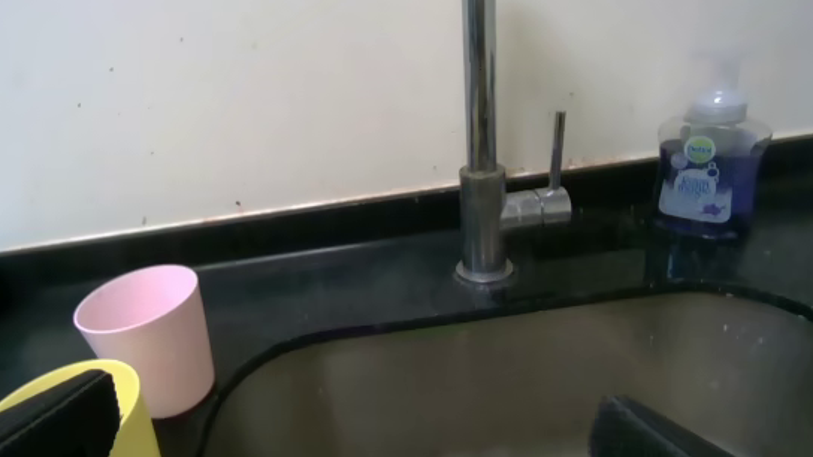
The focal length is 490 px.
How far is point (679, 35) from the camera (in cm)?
45.3
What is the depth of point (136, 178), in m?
0.486
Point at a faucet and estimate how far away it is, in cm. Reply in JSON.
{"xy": [496, 211], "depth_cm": 40.3}
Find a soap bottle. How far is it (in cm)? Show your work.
Pixel: (716, 141)
Edges: (690, 235), (732, 60)
Apparent span = √((732 − 690)² + (235 − 60)²) = 180 px
Physical span ≈ 15.5 cm
Depth = focal length × physical span / apparent span = 490 × 15.5 / 180 = 42.2 cm
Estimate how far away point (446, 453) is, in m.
0.438
